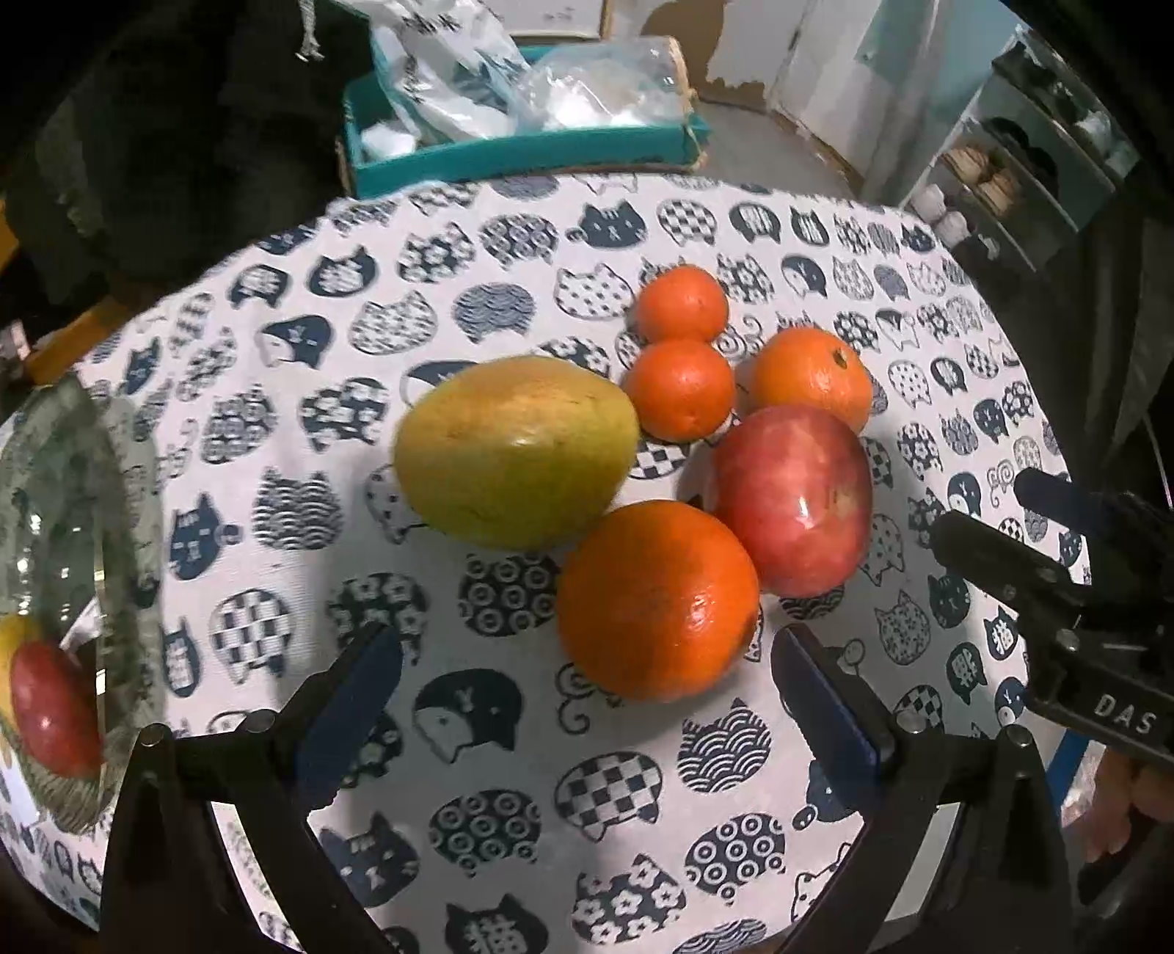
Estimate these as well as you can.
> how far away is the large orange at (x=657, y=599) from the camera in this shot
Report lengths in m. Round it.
0.12 m.
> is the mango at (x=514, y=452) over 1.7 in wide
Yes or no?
Yes.
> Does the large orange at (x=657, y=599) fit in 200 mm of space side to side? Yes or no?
Yes.
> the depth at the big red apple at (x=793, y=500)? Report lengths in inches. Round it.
5 in.
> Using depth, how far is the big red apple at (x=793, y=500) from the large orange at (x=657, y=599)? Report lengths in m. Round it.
0.06 m.
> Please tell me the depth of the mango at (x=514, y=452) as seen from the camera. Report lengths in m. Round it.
0.12 m.
